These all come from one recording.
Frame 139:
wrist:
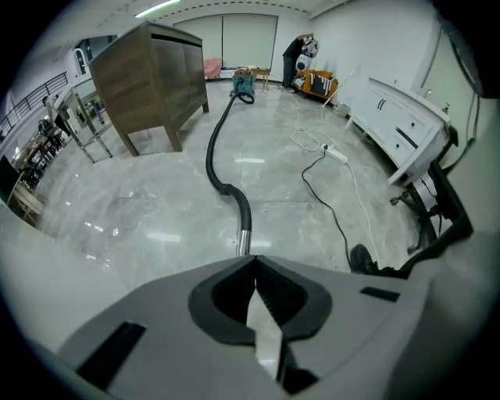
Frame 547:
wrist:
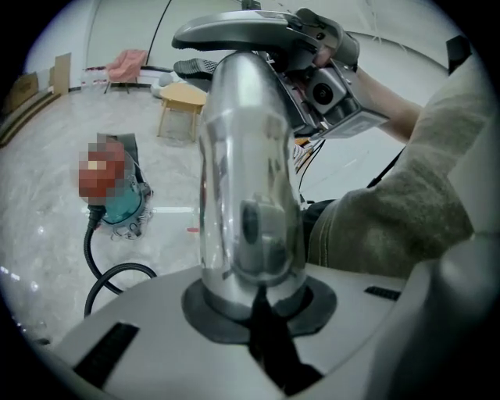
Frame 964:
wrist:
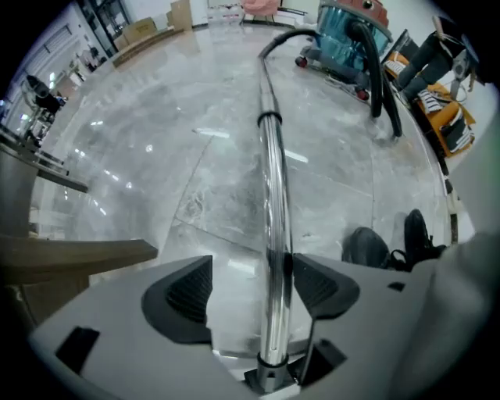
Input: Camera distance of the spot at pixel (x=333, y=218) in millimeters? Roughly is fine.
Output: 214
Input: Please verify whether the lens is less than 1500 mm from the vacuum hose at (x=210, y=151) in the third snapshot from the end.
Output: Yes
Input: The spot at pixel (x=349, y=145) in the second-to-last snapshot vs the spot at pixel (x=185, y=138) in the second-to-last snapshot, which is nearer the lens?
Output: spot at pixel (x=349, y=145) in the second-to-last snapshot
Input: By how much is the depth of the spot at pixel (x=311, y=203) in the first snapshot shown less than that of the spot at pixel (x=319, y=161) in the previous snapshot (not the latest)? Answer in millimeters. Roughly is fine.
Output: 840
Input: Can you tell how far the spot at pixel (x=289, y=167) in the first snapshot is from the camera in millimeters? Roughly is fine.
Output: 633
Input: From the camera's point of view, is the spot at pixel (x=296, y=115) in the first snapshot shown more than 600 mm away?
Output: Yes
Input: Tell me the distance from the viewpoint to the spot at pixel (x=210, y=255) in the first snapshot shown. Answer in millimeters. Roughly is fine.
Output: 377
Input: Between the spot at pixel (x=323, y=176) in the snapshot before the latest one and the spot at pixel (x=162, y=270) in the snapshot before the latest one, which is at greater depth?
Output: spot at pixel (x=323, y=176) in the snapshot before the latest one
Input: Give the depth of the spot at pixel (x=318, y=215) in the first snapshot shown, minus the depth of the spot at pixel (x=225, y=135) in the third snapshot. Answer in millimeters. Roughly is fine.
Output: 234
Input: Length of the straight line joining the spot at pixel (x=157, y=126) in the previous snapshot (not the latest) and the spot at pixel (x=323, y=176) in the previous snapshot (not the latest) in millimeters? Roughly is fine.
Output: 2202
